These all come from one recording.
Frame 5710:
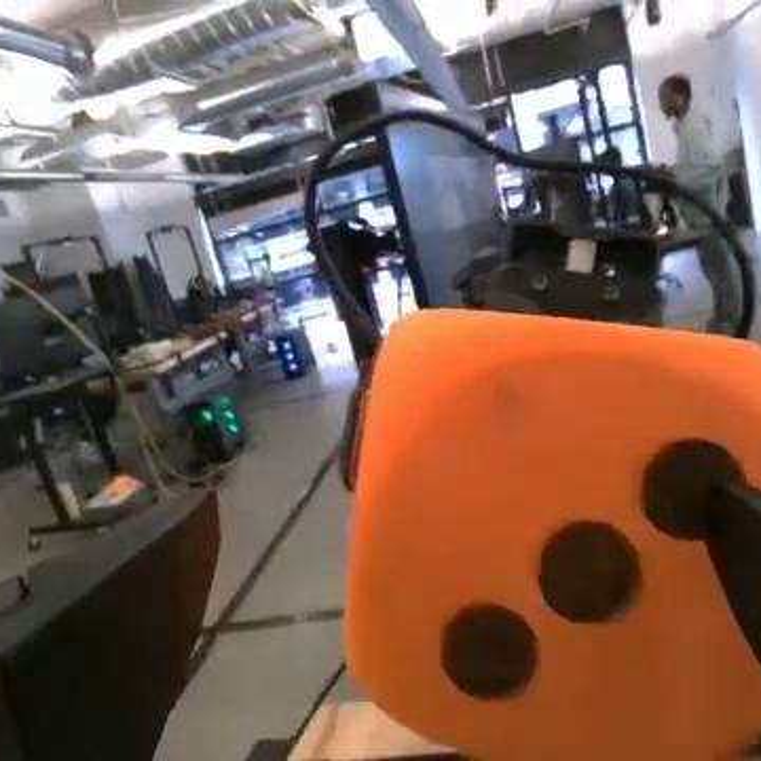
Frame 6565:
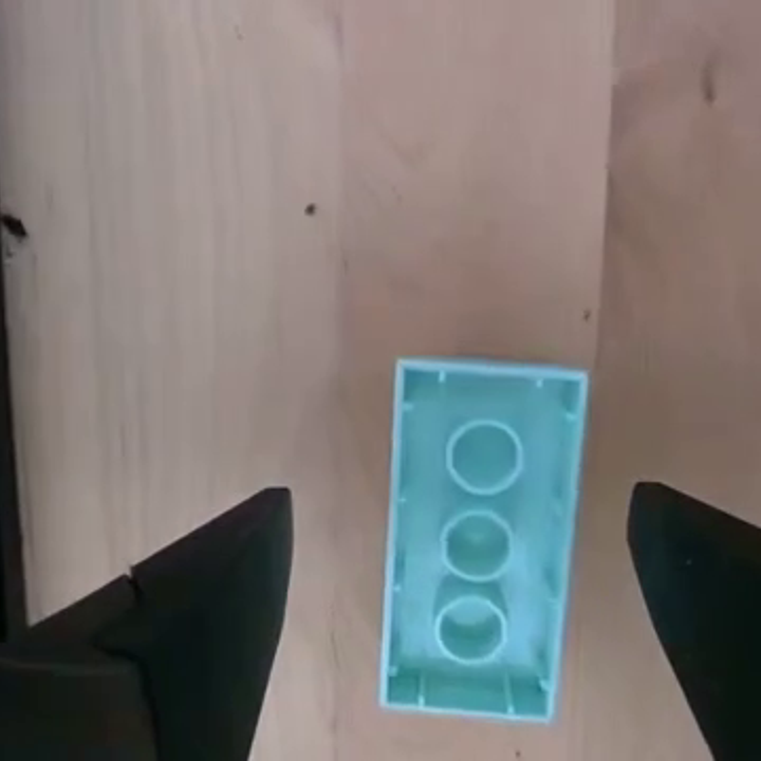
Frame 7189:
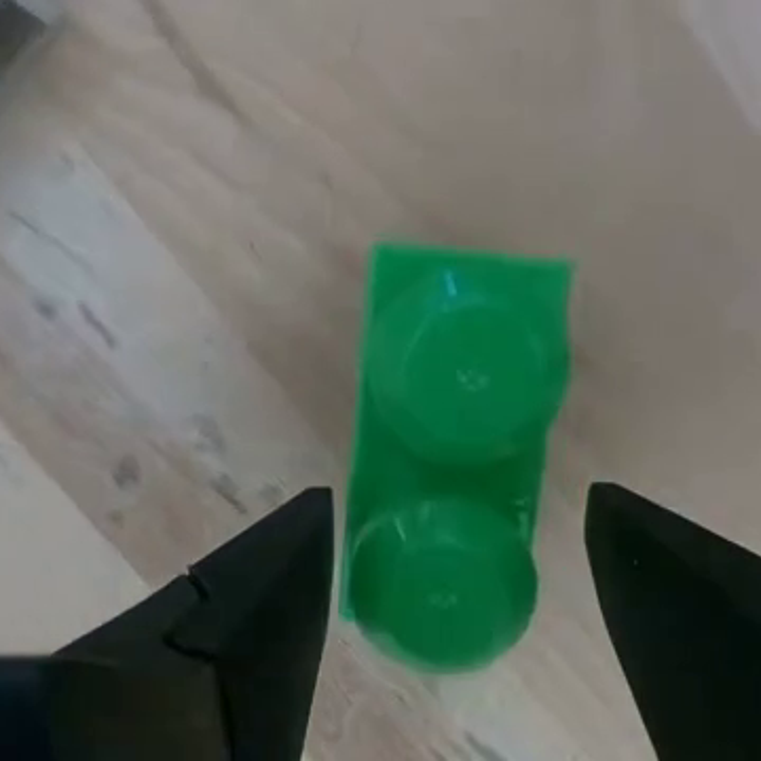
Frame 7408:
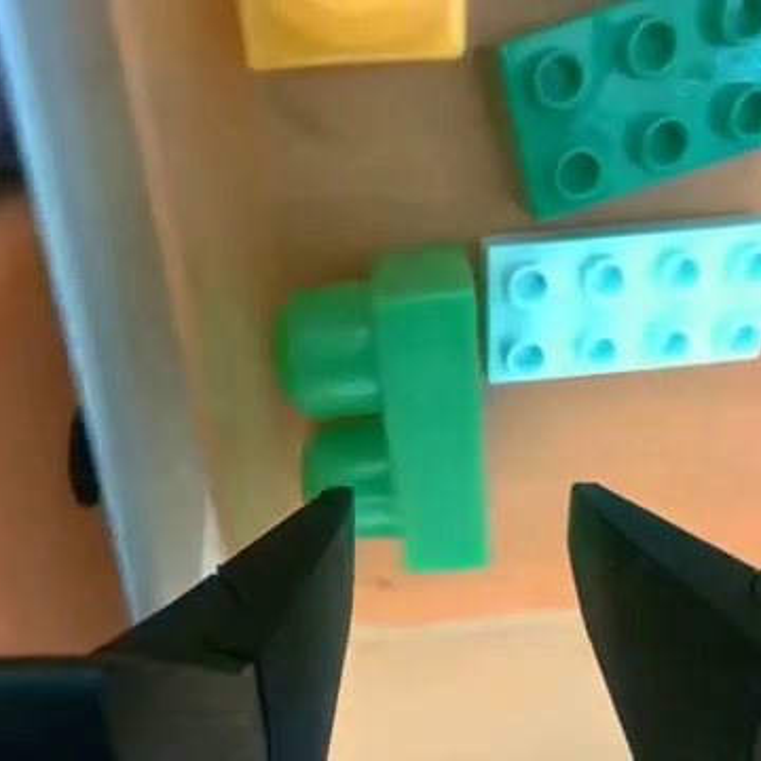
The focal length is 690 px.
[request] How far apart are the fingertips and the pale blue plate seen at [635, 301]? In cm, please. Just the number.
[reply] 6.5
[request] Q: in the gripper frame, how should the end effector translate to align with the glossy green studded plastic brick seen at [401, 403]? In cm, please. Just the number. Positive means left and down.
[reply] +0.9, -0.7
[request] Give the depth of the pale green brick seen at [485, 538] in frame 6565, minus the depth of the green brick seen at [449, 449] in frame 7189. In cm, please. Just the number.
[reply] 2.3
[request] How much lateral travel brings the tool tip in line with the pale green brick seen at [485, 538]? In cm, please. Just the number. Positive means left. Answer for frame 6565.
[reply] -0.5
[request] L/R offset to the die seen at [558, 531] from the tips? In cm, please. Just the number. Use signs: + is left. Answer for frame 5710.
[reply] -1.9
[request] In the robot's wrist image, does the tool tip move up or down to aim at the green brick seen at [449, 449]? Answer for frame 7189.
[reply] up
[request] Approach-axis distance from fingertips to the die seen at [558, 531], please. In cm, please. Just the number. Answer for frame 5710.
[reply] 0.9
